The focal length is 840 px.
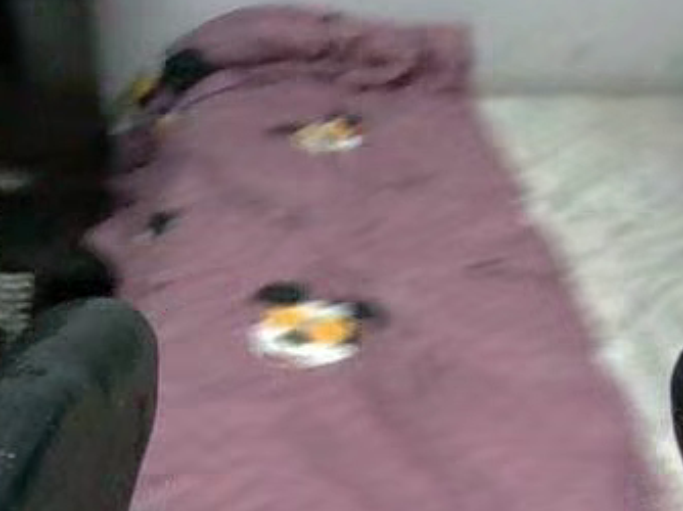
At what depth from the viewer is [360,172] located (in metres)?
1.074

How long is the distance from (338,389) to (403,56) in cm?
76.5

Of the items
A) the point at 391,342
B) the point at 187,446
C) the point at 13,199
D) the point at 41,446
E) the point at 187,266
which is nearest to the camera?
the point at 41,446

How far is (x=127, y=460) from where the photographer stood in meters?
0.093

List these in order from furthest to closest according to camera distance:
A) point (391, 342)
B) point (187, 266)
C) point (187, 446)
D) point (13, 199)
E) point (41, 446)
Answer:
point (13, 199) > point (187, 266) > point (391, 342) > point (187, 446) > point (41, 446)

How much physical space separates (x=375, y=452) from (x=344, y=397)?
77 mm

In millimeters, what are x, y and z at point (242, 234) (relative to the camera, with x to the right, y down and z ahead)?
(-111, -23, 929)

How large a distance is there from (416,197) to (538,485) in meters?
0.492

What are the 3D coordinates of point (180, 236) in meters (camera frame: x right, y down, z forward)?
(-0.179, -0.021, 0.930)

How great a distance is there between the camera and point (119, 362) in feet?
0.286

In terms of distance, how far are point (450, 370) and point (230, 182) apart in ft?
1.445

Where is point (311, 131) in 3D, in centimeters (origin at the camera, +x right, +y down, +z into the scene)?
(-4.3, -17.4, 118.7)

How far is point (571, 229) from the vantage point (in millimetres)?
1002

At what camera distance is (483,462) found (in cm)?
60.5

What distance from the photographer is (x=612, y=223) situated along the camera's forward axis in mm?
1013

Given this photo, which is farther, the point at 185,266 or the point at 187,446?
the point at 185,266

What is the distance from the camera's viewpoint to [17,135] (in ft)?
3.467

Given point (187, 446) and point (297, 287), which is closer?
point (187, 446)

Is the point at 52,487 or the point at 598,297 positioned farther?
the point at 598,297

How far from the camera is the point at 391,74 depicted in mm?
1326

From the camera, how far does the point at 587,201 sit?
3.524 feet

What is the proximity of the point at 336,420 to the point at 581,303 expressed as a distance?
0.320 metres

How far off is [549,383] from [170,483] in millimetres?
317
